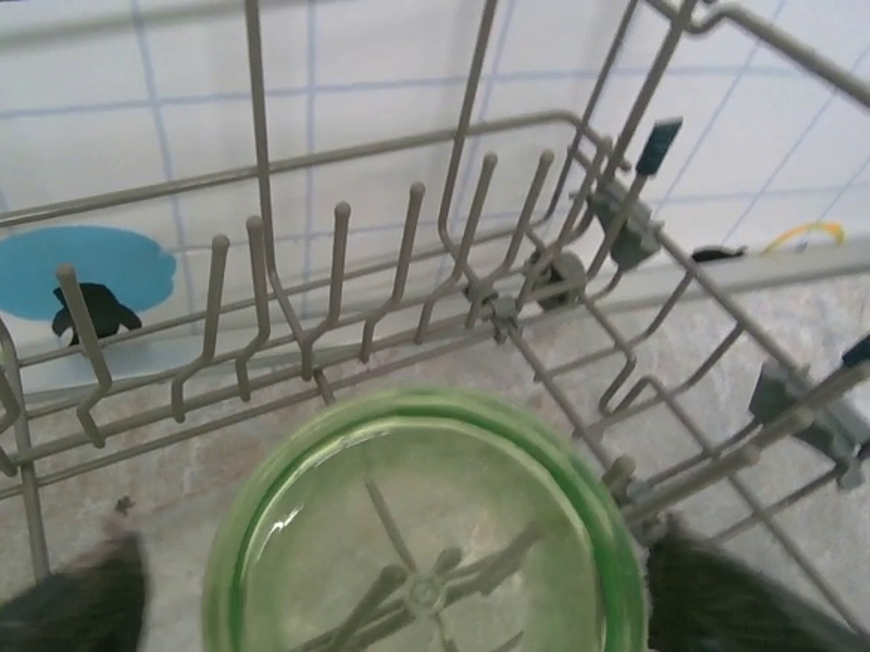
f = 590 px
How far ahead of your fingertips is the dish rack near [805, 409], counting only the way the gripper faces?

9.4 cm.

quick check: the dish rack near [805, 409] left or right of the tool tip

Right.

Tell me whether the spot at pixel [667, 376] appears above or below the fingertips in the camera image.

Above.

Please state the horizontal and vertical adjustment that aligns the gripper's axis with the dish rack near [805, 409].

Right by 13.6 cm, down by 2.9 cm.

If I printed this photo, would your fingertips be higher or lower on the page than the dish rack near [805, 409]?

Lower.

